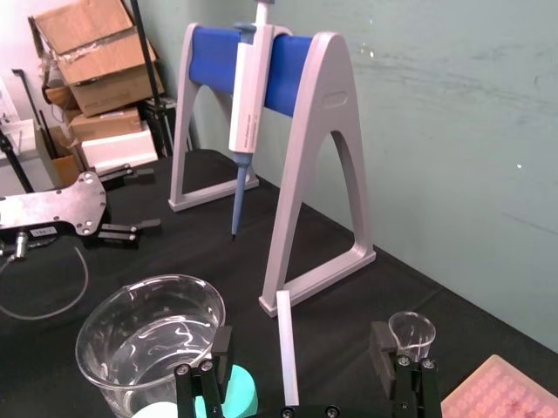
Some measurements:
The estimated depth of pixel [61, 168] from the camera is 76 in.
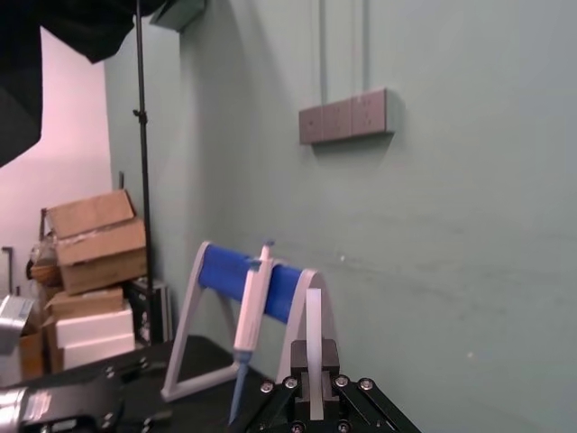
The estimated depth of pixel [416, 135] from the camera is 28 in.
